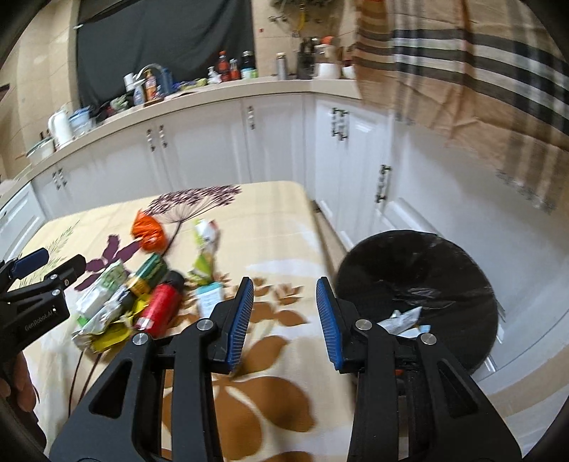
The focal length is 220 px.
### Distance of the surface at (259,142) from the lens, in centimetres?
around 101.4 cm

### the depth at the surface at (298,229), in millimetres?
around 249 mm

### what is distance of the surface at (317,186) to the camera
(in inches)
around 47.2 in

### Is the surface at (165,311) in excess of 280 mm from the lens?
nope

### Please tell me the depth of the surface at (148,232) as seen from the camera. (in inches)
around 8.8 in

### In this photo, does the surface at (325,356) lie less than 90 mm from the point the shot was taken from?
nope

